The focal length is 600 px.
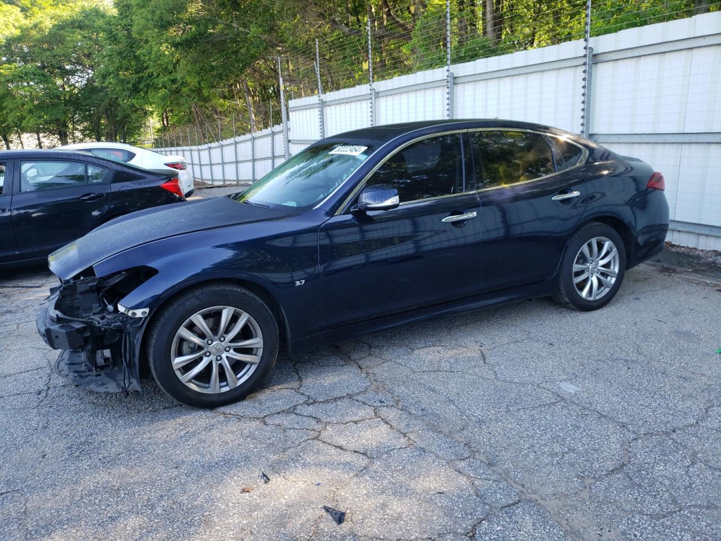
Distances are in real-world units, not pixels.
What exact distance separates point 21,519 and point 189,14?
3063 cm

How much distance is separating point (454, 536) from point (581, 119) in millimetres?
6561

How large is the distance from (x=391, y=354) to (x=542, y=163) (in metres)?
2.01

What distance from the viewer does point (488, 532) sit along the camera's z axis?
254 centimetres

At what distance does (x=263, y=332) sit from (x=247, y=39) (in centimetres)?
2828

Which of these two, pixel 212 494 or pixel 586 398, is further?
pixel 586 398

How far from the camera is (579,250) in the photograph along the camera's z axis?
4.98 metres

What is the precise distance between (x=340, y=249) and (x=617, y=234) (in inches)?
104

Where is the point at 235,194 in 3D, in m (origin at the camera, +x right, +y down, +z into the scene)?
(-1.06, -0.65, 5.11)

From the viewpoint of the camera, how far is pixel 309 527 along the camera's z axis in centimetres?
261

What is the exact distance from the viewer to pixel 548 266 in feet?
16.1

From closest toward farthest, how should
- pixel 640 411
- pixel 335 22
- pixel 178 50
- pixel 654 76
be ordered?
pixel 640 411, pixel 654 76, pixel 335 22, pixel 178 50

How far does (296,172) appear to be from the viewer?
4.77m

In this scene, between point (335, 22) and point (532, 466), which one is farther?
point (335, 22)

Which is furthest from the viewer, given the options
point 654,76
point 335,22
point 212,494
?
point 335,22

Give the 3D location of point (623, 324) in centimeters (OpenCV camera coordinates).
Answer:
(216, 44, 492)

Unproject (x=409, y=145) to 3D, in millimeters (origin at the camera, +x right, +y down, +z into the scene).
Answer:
(355, -908, 4359)

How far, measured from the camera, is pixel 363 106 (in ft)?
41.2

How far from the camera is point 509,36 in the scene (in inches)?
410

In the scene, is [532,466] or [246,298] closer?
[532,466]

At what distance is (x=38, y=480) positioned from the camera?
3049mm

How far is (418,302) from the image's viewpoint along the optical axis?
14.2ft

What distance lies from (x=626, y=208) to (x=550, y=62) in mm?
3662
